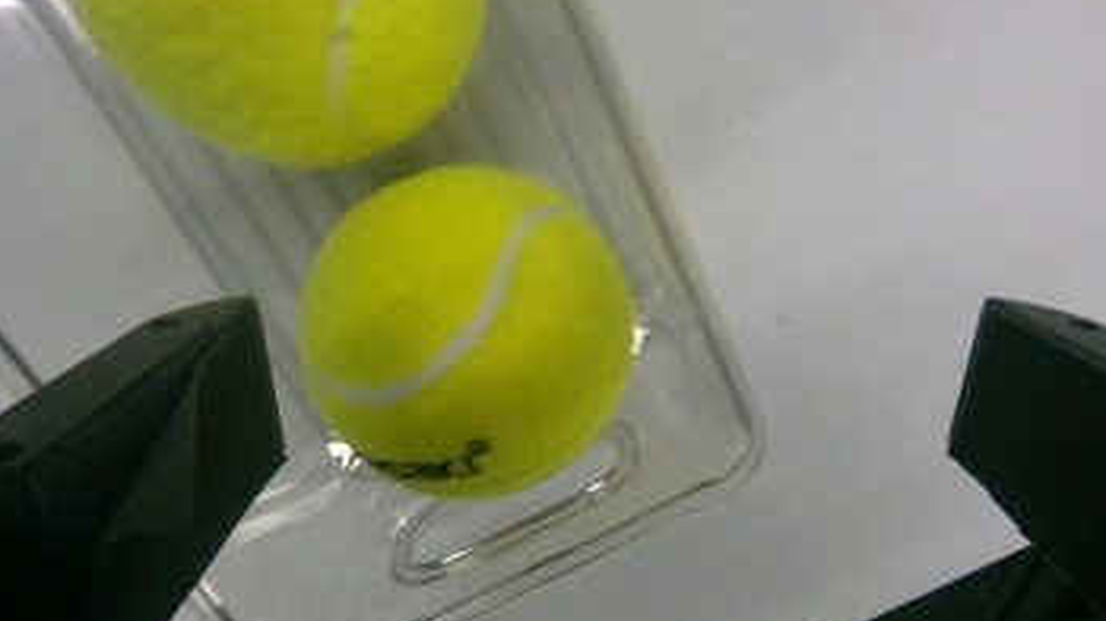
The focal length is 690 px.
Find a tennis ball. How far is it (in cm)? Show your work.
Position in the image: (467, 302)
Endpoints: (302, 332), (632, 332)
Size in the image = 632 - 302 = 330 px
True size: about 6.0 cm
Distance = focal length * true size / size in the image = 690 * 6.0 / 330 = 12.5 cm
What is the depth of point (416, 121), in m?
0.115
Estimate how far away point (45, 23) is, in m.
0.146
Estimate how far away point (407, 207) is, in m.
0.119
